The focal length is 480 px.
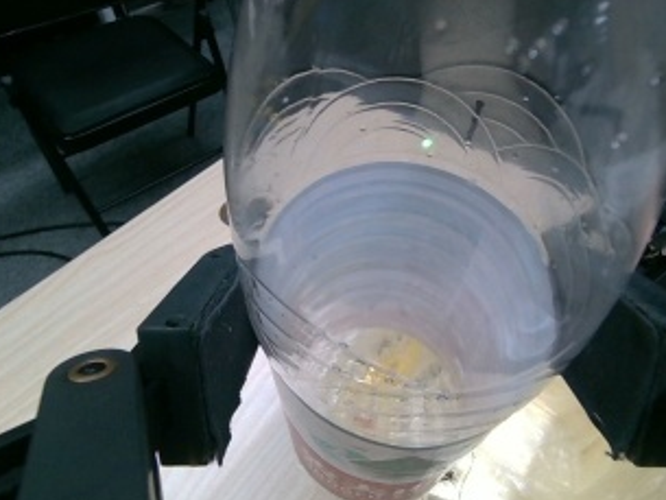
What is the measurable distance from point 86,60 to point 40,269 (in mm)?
554

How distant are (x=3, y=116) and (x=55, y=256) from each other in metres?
0.778

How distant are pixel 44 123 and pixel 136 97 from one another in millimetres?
193

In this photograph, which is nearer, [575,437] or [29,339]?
[575,437]

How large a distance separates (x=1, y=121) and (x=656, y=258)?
203.7 cm

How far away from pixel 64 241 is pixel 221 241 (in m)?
1.070

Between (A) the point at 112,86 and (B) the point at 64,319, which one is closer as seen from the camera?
(B) the point at 64,319

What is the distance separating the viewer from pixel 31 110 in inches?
41.64

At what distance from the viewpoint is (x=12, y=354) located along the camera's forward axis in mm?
416

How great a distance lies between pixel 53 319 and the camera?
43.7 centimetres

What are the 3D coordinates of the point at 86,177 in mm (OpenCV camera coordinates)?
(-728, -214, 1451)

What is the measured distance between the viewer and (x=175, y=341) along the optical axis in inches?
2.77

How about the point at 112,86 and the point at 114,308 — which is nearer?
the point at 114,308

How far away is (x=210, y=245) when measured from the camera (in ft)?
1.594

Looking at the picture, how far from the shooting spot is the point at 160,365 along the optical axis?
0.072m

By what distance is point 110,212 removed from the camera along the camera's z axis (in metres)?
1.357

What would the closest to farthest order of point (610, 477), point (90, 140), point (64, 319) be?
point (610, 477)
point (64, 319)
point (90, 140)

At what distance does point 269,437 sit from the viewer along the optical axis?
35.7cm

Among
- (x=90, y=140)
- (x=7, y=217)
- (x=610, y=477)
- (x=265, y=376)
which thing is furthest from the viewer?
(x=7, y=217)

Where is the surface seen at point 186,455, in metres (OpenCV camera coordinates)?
(-0.023, 0.032, 0.076)

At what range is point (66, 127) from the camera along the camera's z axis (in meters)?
1.009

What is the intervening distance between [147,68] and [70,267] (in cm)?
79.5

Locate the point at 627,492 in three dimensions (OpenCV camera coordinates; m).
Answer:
(0.203, 0.167, 0.310)
